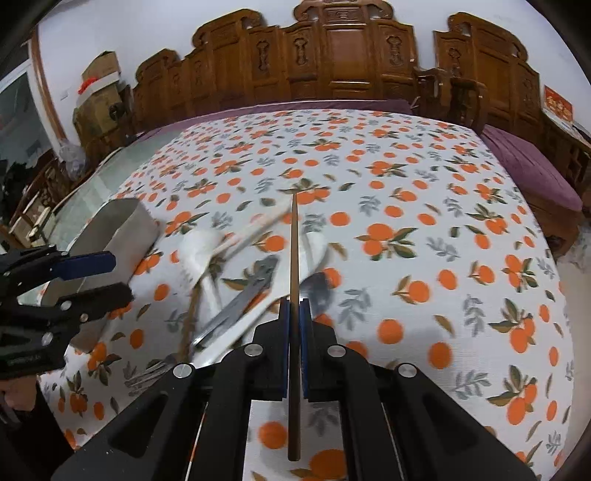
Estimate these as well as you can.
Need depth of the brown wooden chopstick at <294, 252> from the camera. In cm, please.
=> 15.2 centimeters.
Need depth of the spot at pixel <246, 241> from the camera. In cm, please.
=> 23.4 centimeters.
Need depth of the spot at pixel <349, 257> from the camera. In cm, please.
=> 20.1 centimeters.
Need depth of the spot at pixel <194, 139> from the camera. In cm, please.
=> 51.6 centimeters.
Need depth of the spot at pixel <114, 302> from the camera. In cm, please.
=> 10.9 centimeters.
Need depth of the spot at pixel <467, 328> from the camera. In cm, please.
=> 13.6 centimeters.
